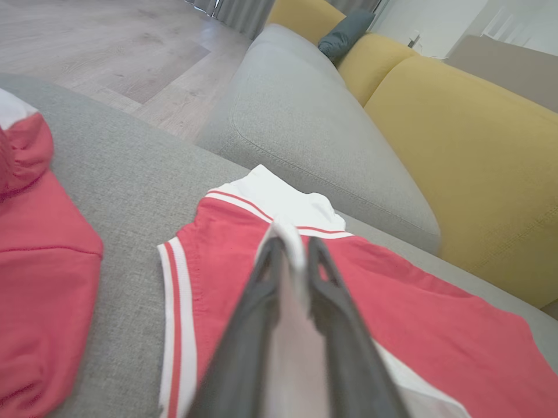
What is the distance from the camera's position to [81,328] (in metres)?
0.12

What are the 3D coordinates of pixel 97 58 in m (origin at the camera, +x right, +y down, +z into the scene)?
(-0.719, -0.596, 1.153)

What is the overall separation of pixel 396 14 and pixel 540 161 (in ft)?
8.28

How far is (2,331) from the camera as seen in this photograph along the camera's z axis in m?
0.11

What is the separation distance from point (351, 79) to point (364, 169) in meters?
1.42

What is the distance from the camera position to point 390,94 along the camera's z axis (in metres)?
1.26

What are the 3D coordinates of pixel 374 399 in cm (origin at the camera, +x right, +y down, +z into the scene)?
(1.8, 3.7, 5.2)

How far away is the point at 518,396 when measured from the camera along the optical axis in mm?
226

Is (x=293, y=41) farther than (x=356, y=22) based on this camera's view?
No

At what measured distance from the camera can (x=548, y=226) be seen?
0.51 m

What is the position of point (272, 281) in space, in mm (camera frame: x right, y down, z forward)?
(-2, 21, 82)

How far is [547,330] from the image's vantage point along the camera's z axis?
1.335ft

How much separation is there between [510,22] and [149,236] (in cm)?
194.6

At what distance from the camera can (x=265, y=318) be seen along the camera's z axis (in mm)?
70

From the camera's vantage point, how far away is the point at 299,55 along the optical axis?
55.37 inches

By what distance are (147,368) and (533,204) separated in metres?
0.70

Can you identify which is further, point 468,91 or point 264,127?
point 468,91

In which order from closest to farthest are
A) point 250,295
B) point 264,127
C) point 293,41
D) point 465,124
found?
1. point 250,295
2. point 264,127
3. point 465,124
4. point 293,41

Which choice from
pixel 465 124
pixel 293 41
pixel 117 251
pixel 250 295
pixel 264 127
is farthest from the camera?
pixel 293 41

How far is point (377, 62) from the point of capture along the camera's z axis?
1.53m

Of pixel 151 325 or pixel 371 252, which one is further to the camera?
pixel 371 252

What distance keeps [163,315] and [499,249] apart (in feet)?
2.22

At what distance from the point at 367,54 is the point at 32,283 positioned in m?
1.98
